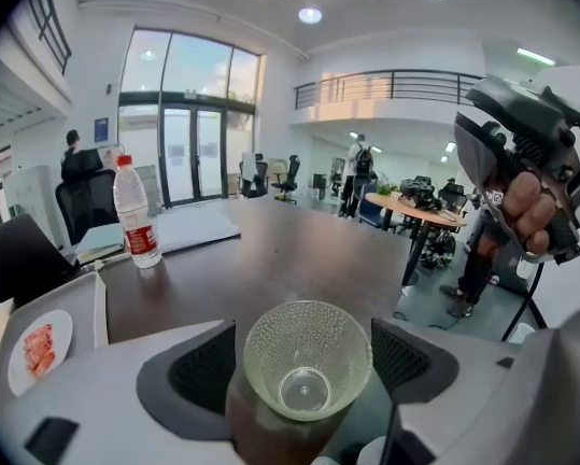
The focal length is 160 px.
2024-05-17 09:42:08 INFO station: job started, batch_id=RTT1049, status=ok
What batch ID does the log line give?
RTT1049

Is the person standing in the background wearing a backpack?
Yes, they are.

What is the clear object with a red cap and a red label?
It is a plastic bottle.

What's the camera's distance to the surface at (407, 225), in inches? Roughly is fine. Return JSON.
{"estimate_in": 91}

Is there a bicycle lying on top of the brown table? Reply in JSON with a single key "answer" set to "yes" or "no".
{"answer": "no"}

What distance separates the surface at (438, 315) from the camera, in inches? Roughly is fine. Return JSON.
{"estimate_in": 40}

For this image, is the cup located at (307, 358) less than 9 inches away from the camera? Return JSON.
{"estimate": true}

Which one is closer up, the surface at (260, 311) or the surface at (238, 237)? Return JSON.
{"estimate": "surface at (260, 311)"}

